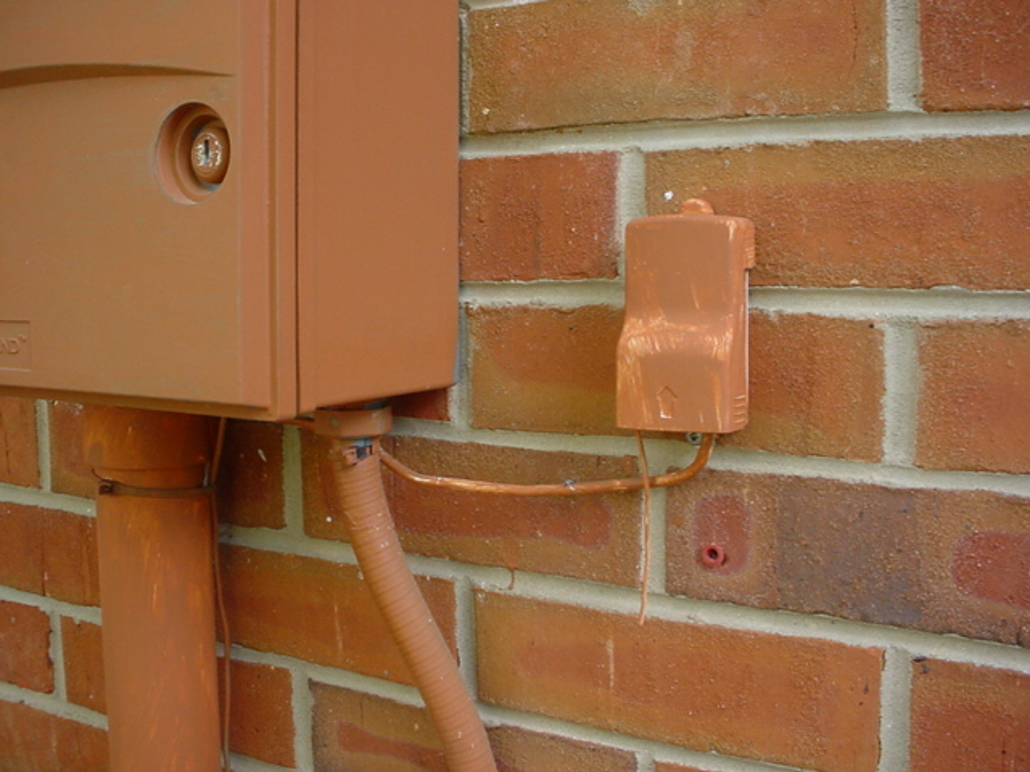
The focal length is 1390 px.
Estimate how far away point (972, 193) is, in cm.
64.8
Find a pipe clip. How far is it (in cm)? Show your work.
Position in the image: (150, 491)
Edge pixels: (98, 488), (213, 492)
Apparent span = sqrt((213 - 98)^2 + (492 - 488)^2) = 115 px
Actual span: about 6.3 cm
Depth = focal length * actual span / apparent span = 1390 * 6.3 / 115 = 76.1 cm
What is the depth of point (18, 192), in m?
0.658
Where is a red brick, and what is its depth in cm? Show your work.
Position in the image: (499, 518)
Edge pixels: (306, 483), (638, 531)
Apparent span = sqrt((638 - 306)^2 + (531 - 483)^2) = 335 px
Actual span: about 18.0 cm
Depth = focal length * actual span / apparent span = 1390 * 18.0 / 335 = 74.7 cm
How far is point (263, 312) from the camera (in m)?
0.610
